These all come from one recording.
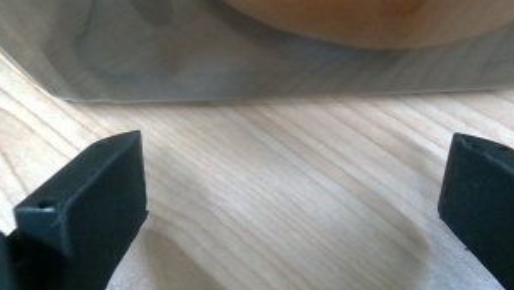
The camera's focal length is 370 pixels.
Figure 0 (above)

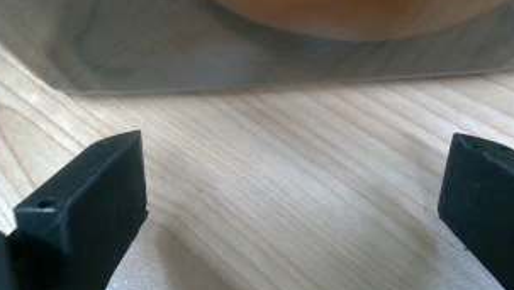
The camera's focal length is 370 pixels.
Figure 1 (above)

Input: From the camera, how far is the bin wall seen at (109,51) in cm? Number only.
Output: 9.1
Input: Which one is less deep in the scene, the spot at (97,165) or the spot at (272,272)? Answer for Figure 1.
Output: spot at (97,165)
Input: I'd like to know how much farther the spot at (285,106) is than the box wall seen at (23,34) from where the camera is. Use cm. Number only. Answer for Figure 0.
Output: 3.6
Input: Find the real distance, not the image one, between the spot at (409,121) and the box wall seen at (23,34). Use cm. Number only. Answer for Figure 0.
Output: 11.7
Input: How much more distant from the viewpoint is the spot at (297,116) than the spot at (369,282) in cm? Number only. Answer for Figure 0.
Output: 2.4
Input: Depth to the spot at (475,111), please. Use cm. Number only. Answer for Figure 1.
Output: 12.4
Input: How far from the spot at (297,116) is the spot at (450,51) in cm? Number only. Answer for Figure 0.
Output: 4.9
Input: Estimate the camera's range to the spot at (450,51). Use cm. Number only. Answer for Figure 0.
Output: 10.2
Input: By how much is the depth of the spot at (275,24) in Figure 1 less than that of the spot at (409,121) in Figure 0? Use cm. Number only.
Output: 4.2
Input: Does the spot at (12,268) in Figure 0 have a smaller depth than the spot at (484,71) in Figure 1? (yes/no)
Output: yes
